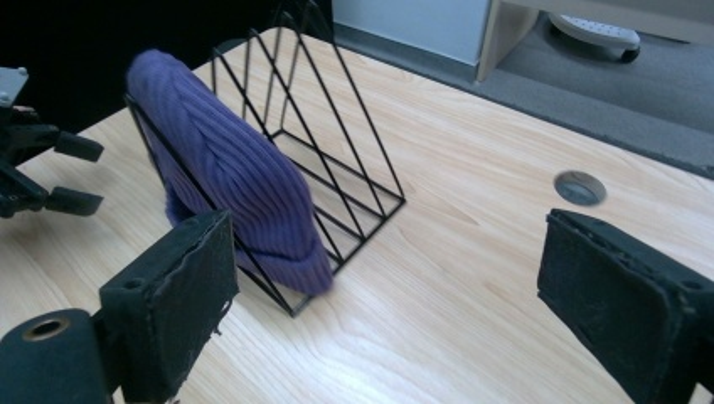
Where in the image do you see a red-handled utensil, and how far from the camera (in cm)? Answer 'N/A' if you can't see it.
N/A
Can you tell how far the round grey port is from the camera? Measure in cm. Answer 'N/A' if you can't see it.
37.7 centimeters
